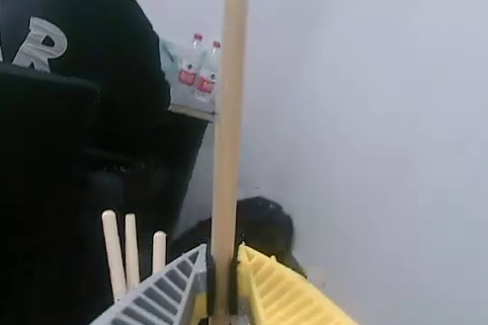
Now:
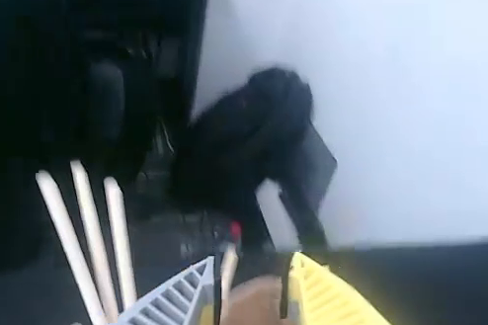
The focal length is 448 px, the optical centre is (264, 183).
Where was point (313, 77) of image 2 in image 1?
[296, 212]
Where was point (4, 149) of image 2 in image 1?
out of view
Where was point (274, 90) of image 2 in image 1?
[258, 218]
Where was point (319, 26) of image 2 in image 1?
[304, 164]
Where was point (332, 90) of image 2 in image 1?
[314, 222]
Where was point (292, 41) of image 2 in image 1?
[278, 176]
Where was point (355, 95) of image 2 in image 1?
[336, 227]
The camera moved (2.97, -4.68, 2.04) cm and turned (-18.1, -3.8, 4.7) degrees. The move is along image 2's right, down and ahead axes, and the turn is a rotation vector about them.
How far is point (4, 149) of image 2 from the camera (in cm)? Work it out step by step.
Match in image 1: out of view, so can't triangulate
Depth by eye ≈ 55.8 cm
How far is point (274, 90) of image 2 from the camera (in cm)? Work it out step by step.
Match in image 1: (258, 218)
Lens distortion: small
Without the rotation = (258, 218) rotated by (18.1, 3.8, -4.7) degrees = (285, 74)
Parallax in y = 74 - 90 = -16 px
Pixels from centre = 74 - 183 = -109 px
Depth = (focal length * move down - pixels from centre * move ahead) / parallax = (448 * (-4.68) - (-109) * 2.04) / (-16) = (-2096.64 - (-222.36)) / (-16) = -1874.28 / (-16) = 117.1 cm
